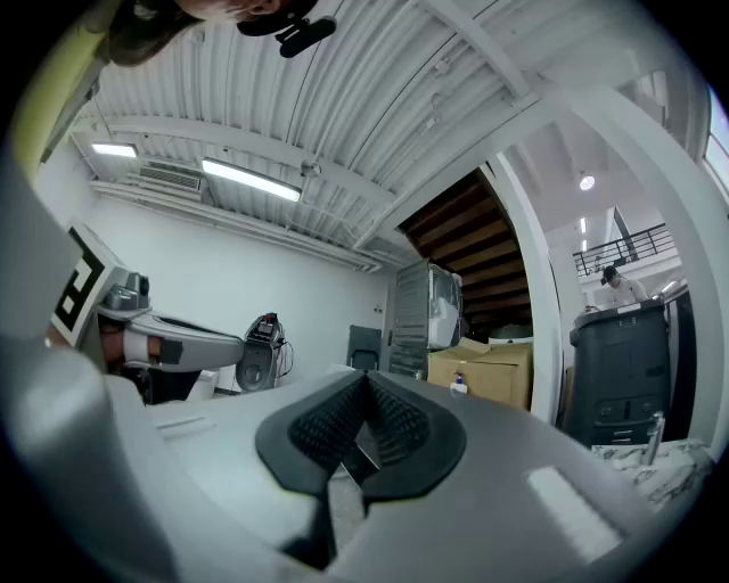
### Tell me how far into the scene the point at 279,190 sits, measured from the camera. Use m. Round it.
1.5 m.

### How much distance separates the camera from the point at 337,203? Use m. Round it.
2.2 m.

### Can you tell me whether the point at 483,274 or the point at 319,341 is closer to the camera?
The point at 483,274.

